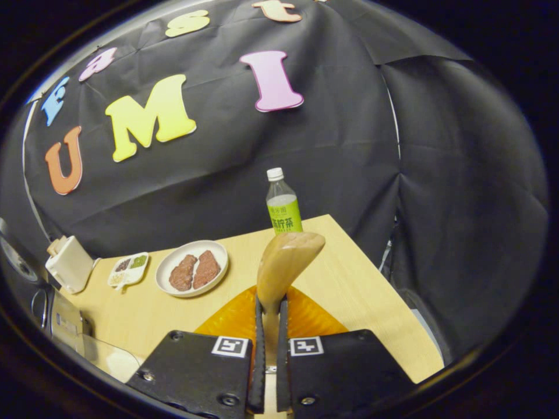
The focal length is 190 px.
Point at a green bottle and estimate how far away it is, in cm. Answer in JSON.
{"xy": [282, 204], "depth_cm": 35.0}
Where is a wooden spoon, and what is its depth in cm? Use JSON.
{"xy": [293, 249], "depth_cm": 9.8}
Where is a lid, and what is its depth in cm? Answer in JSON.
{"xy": [275, 172], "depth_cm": 34.5}
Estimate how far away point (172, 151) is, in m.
0.543
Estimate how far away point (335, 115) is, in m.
0.546
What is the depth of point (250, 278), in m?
0.374
